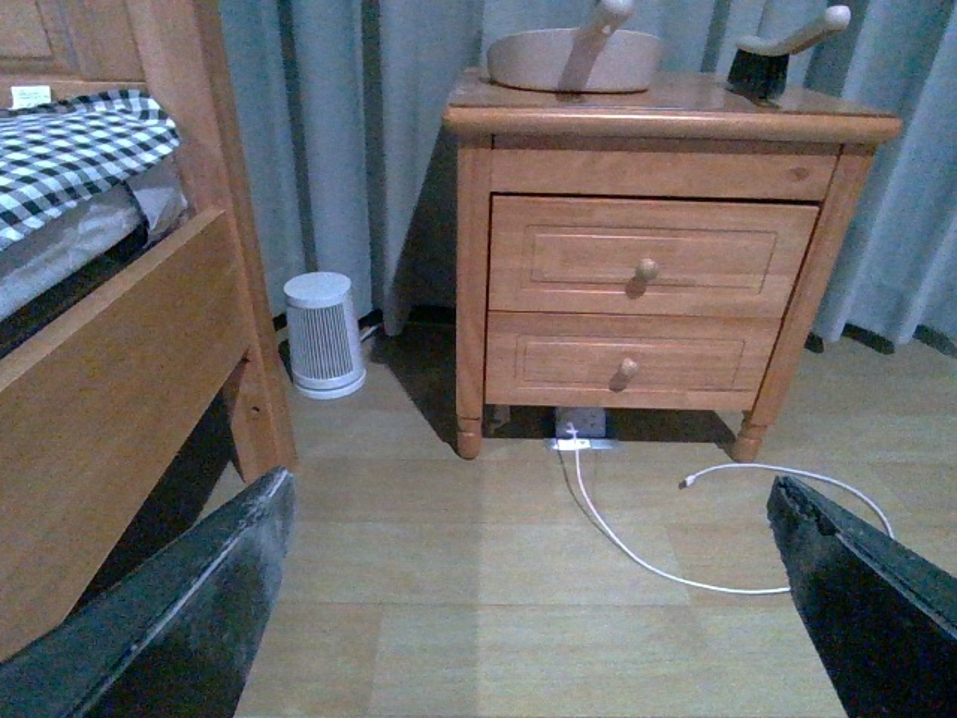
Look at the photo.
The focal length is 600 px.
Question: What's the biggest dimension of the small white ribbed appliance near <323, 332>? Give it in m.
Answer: 0.209 m or so.

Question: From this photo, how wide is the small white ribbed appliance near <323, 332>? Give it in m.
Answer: Approximately 0.111 m.

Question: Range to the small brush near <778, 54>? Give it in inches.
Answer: About 27.3 in from the camera.

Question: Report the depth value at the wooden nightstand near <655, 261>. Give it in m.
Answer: The wooden nightstand near <655, 261> sits about 0.716 m away.

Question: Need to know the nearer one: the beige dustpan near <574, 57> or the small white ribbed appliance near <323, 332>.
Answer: Should be the beige dustpan.

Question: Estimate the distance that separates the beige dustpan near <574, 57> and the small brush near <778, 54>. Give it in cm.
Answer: Looks like 24.5 cm.

